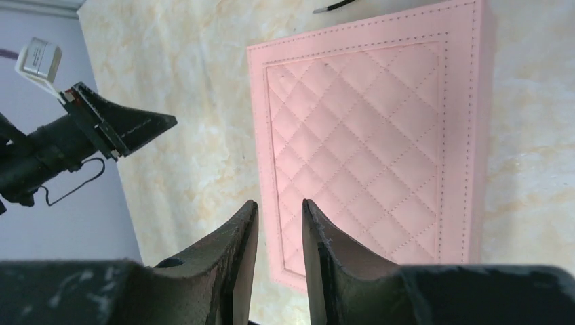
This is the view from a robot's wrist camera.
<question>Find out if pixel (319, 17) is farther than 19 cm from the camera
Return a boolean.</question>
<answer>true</answer>
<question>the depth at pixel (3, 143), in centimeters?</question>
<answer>approximately 31.7 cm</answer>
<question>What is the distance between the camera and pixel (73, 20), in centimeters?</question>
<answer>approximately 73.3 cm</answer>
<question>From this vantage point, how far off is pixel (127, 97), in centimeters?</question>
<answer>approximately 64.9 cm</answer>
